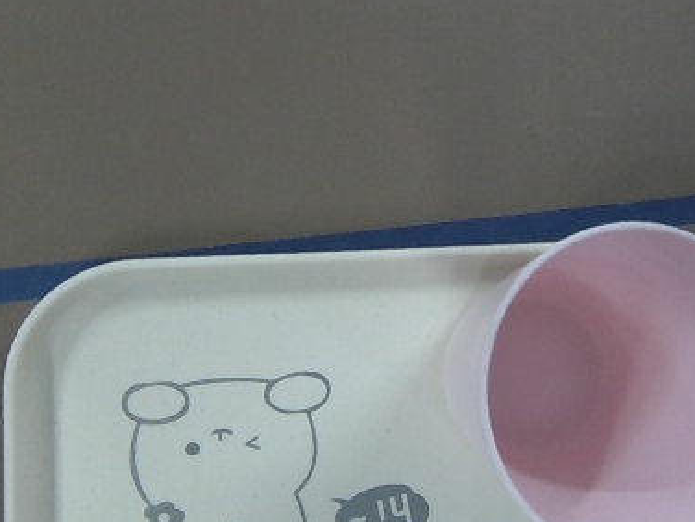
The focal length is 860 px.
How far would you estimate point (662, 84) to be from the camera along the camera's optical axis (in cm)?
28.8

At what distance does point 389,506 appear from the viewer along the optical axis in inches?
10.27

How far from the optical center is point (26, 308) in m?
0.26

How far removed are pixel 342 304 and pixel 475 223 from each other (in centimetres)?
5.1

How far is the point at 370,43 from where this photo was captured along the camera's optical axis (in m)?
0.28

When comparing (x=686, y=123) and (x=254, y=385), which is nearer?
(x=254, y=385)

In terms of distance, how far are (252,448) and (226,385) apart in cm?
2.0

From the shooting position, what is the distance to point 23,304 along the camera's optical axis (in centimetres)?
25.8

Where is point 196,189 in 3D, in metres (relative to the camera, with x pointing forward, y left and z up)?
(0.267, 0.046, 0.022)

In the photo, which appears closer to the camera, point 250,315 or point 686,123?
point 250,315

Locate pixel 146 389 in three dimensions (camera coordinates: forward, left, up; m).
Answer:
(0.257, 0.058, -0.037)

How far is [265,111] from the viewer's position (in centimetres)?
27.2

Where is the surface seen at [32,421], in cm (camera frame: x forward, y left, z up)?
(24.9, 8.7, -4.4)

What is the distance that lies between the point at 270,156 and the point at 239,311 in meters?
0.05

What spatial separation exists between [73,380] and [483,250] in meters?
0.13

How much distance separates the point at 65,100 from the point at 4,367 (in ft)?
0.26

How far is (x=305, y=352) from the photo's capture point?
0.26 metres

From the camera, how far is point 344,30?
27.7cm

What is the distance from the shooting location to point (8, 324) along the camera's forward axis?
0.26 meters

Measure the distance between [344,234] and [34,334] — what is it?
0.09 metres
